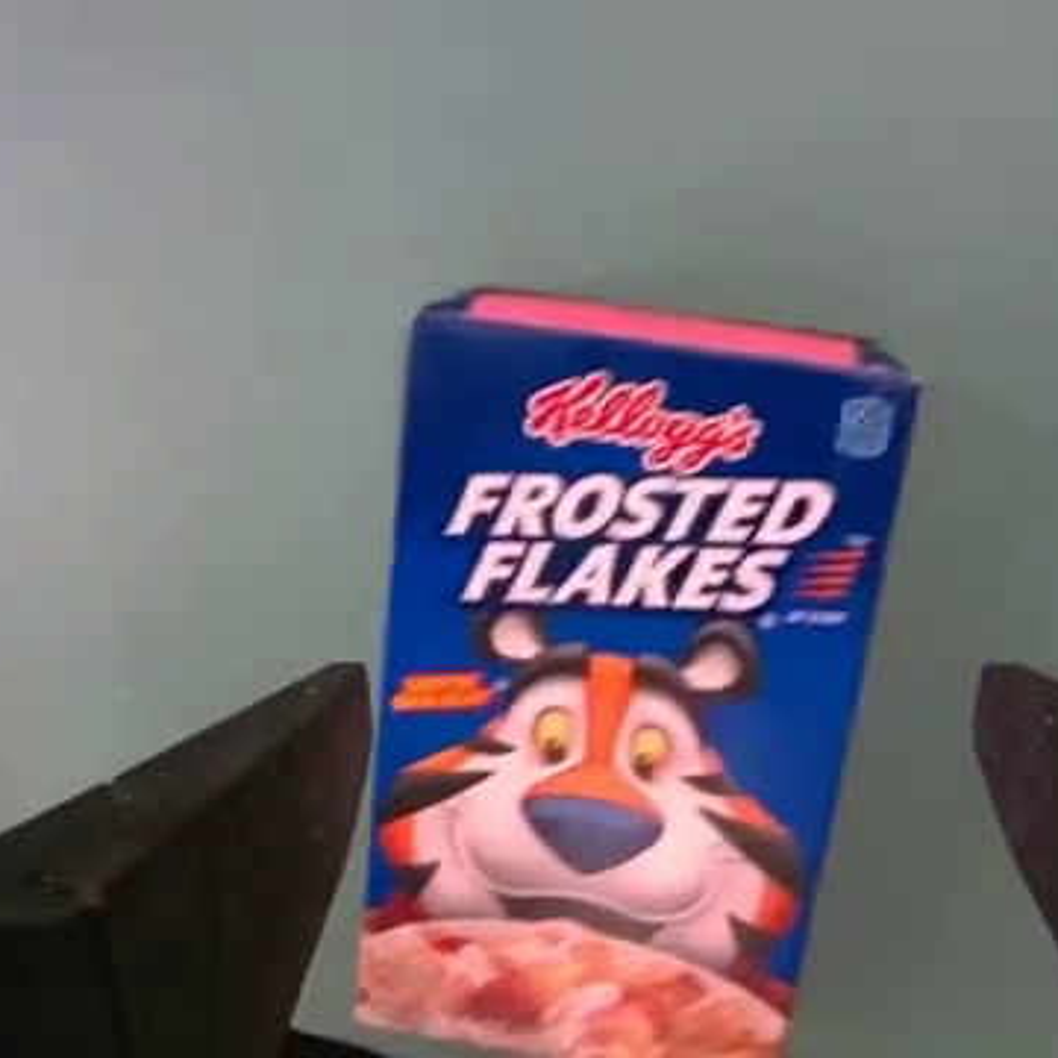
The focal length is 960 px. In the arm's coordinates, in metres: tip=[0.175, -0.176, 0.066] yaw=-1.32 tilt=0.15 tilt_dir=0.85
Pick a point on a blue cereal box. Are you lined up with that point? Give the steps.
Blue cereal box: at (650, 456)
Where the gripper would land: (678, 634)
Offset right in the image ≈ -0.004 m
Offset up in the image ≈ 0.025 m
Image right, in the arm's axes = (cos(yaw), sin(yaw)) = (cos(-1.32), sin(-1.32)) = (0.248, -0.969)
Image up, in the arm's axes = (-sin(yaw), cos(yaw)) = (0.969, 0.248)
Move = offset right * image right + offset up * image up = -0.004 * (0.248, -0.969) + 0.025 * (0.969, 0.248) = (0.023, 0.010) m
New position = tip + move = (0.175, -0.176) + (0.023, 0.010) = (0.198, -0.166) m
Length of the move = sqrt(0.023^2 + 0.010^2) = 0.025 m
Lined up (within 0.02 m)? 0.025 >= 0.02, so no
